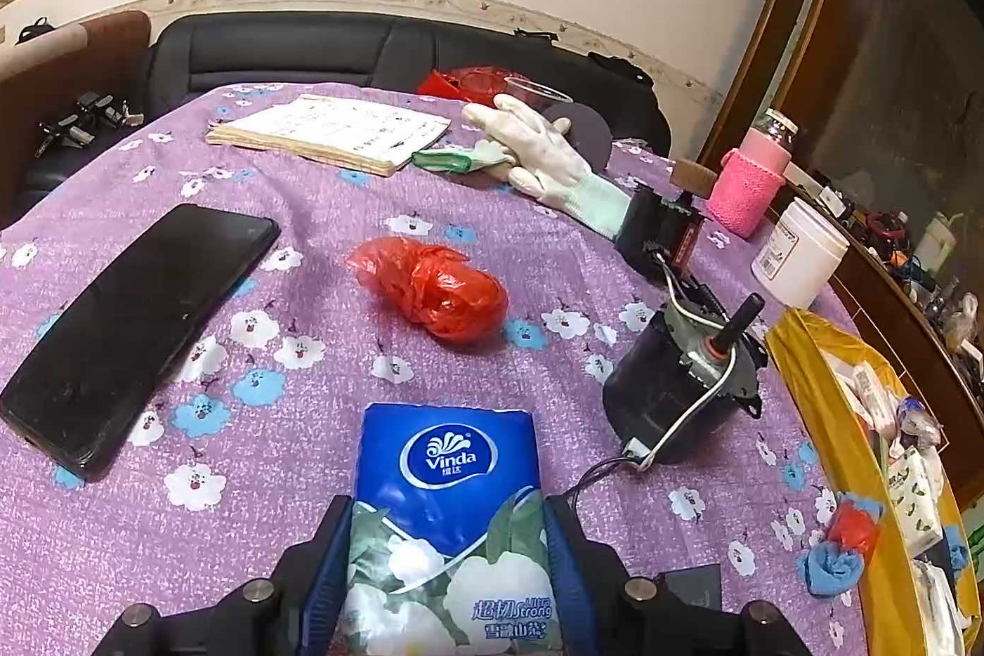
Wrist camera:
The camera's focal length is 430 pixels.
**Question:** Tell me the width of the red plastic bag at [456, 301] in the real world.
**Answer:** 3.8 centimeters

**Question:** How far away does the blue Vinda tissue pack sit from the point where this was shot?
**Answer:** 9.9 centimeters

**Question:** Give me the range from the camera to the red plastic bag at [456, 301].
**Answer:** 17.4 centimeters

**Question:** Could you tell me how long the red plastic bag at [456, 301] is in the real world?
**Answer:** 6.7 centimeters

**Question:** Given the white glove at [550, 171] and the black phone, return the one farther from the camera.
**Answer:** The white glove

